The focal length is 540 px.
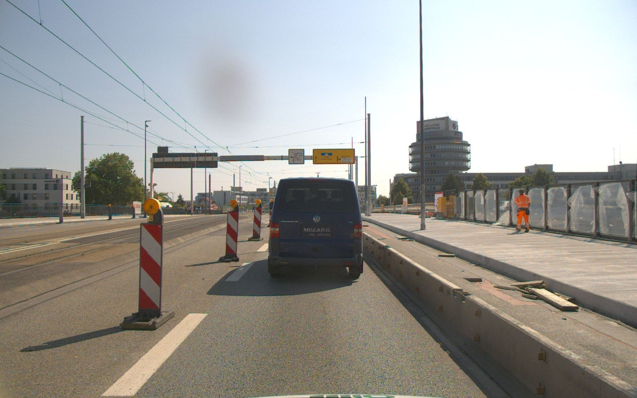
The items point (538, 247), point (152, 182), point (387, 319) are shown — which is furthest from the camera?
point (152, 182)

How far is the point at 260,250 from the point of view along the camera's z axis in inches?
646

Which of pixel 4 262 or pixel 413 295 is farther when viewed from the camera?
pixel 4 262

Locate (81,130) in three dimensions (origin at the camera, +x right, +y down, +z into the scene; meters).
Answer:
(-24.09, -6.21, 53.29)

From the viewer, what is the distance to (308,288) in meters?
9.38

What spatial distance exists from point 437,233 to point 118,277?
1448 cm

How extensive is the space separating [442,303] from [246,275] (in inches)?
195

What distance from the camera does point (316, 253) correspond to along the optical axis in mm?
9745

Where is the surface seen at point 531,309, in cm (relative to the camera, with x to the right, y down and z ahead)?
(304, 158, 783)

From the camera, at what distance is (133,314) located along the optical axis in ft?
22.9

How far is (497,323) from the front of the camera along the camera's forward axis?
505 centimetres

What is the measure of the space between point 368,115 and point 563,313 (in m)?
46.2

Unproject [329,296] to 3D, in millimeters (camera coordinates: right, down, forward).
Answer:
(100, 1545, 8645)

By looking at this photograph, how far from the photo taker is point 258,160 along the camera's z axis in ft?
244

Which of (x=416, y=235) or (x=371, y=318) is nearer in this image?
(x=371, y=318)

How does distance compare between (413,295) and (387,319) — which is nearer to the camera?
(387,319)

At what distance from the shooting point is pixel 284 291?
29.5 feet

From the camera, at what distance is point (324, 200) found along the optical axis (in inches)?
389

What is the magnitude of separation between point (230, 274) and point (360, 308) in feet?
13.5

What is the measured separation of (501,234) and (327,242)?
1234 cm

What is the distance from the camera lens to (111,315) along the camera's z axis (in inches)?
273

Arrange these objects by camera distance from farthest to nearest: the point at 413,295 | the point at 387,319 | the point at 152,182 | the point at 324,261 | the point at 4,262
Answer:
1. the point at 152,182
2. the point at 4,262
3. the point at 324,261
4. the point at 413,295
5. the point at 387,319

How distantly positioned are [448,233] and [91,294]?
1580 cm
